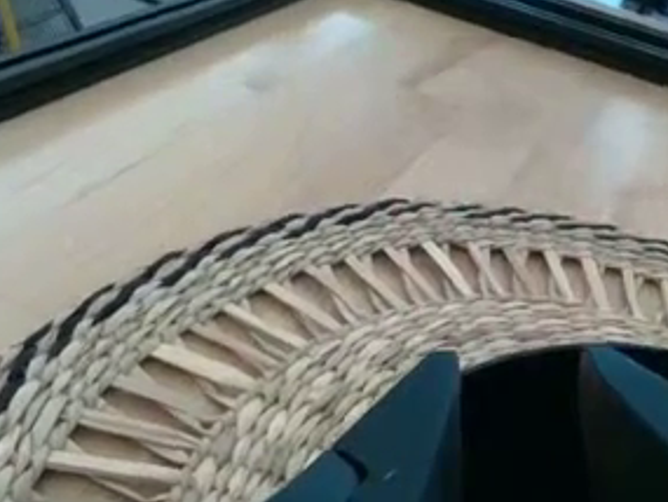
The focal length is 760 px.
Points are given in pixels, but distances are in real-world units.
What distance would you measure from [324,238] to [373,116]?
5.15 inches

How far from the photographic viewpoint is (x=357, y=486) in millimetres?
68

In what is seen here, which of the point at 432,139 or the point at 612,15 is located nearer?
the point at 432,139

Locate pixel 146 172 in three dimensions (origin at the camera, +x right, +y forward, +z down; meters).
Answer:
(-0.078, 0.336, -0.034)

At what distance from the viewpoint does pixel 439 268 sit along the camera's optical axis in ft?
0.976

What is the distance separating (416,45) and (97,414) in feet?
1.196

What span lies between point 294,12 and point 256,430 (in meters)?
0.373

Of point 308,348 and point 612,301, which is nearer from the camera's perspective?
point 308,348

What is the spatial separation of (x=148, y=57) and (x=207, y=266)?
19.3 cm

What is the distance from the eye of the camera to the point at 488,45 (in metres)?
0.535

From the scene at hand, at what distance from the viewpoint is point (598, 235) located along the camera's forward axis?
13.06 inches

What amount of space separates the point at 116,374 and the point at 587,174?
0.265 m

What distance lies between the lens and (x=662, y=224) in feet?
1.178

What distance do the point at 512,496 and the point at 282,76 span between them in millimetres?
315

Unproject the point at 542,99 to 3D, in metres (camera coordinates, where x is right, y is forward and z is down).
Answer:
(0.132, 0.466, -0.096)

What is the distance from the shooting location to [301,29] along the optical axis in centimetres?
50.5

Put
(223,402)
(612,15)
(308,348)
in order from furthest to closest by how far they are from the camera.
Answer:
(612,15)
(308,348)
(223,402)

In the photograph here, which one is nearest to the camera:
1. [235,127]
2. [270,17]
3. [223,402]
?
[223,402]

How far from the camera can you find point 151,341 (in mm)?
246

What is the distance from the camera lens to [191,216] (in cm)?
31.1

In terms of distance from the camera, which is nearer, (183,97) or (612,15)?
(183,97)

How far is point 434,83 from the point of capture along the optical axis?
462 mm

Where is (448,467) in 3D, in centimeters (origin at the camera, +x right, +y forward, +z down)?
(1.3, 8.1, 2.3)
